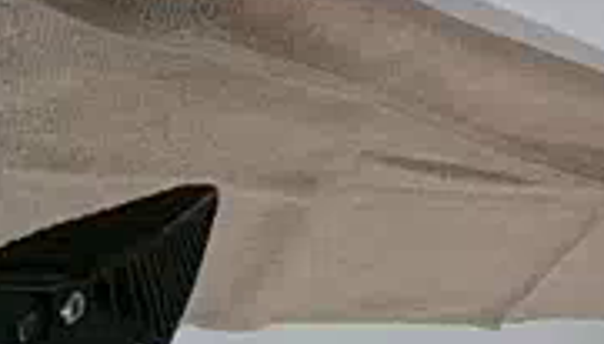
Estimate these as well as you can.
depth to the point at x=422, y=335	566 mm
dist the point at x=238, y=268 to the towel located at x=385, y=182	105 mm
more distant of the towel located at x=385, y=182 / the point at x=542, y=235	the point at x=542, y=235
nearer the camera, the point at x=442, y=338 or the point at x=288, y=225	the point at x=288, y=225
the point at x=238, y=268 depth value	439 mm
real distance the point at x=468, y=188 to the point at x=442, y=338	218 mm
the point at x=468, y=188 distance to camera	397 mm
